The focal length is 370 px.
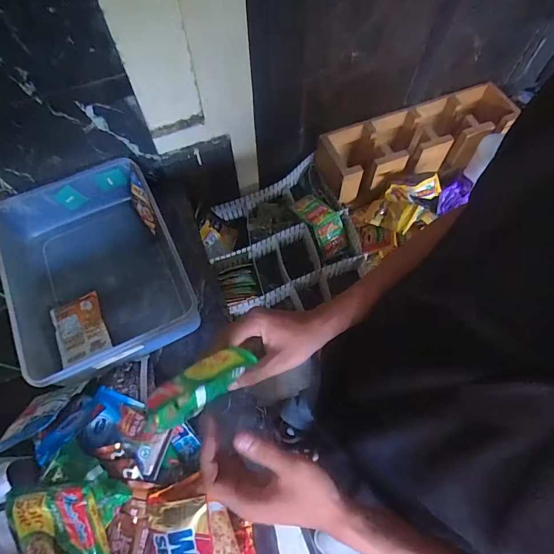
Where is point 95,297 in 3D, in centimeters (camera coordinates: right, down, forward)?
(-30.5, 3.4, 62.9)

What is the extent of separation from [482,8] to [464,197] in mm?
449

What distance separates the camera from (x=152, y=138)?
66.7 centimetres

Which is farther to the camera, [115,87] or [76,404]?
[115,87]

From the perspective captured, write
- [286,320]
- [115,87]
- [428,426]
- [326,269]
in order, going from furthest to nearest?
[326,269], [115,87], [286,320], [428,426]

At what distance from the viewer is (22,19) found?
46.1cm

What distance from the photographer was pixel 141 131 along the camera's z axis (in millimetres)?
648

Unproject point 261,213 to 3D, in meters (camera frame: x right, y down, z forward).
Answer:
(-0.035, -0.148, 0.878)

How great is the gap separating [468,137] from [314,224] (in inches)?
15.96

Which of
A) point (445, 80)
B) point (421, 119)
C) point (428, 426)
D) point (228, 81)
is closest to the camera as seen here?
point (428, 426)

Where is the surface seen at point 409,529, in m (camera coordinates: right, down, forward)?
(0.128, 0.245, 0.364)

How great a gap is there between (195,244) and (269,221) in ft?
0.751

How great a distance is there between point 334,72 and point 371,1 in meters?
0.162

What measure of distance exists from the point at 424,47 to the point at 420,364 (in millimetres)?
871

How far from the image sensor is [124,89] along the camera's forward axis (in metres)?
0.582

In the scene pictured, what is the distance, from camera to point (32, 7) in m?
0.456

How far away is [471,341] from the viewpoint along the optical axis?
26.3 centimetres

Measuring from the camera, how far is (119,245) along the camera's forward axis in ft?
2.311

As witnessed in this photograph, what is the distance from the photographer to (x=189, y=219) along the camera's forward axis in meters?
0.703

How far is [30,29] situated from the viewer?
0.472 metres

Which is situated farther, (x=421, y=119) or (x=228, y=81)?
(x=421, y=119)

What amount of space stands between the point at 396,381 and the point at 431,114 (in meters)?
0.781

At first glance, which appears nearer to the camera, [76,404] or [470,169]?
[76,404]
